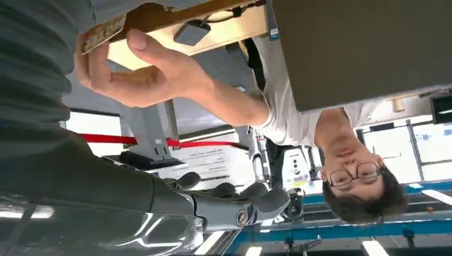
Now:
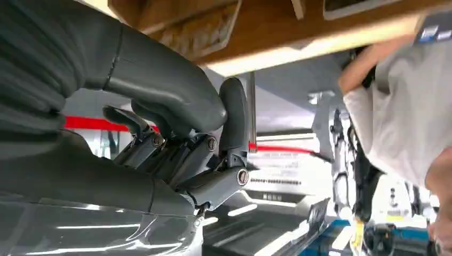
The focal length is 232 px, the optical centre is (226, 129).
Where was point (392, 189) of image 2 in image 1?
[294, 160]
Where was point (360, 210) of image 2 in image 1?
[274, 182]
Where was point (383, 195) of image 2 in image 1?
[289, 166]
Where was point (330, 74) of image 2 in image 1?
[238, 72]
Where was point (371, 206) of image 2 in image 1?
[281, 177]
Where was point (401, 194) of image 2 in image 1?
[301, 163]
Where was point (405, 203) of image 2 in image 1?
[305, 169]
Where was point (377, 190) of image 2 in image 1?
[284, 163]
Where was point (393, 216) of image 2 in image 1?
[297, 181]
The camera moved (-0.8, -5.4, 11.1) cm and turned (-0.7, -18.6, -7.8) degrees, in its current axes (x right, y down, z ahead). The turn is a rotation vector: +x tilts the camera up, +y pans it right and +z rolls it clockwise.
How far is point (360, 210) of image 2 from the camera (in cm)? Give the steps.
Same point in image 1: (274, 182)
Lens distortion: small
Corrected for the turn = (274, 182) rotated by (0.7, 18.6, 7.8) degrees = (352, 198)
Shift in y = 198 - 210 = -12 px
Pixels from centre = 198 - 129 = 69 px
Depth = (focal length * move down - pixels from centre * move ahead) / shift = (232 * (-5.4) - 69 * 11.1) / (-12) = (-1252.8 - 765.9) / (-12) = -2018.7 / (-12) = 168.2 cm
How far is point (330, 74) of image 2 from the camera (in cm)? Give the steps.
Same point in image 1: (238, 72)
Lens distortion: small
Corrected for the turn = (238, 72) rotated by (0.7, 18.6, 7.8) degrees = (326, 72)
Shift in x = 326 - 330 = -4 px, too small to triangulate
Depth ≈ 260.6 cm
